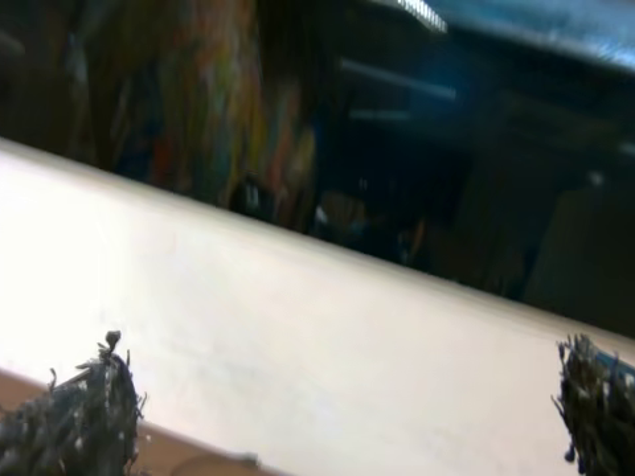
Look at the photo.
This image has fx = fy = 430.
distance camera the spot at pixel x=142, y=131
781 mm

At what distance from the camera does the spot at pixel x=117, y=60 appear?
790 mm

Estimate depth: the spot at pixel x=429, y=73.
713 mm

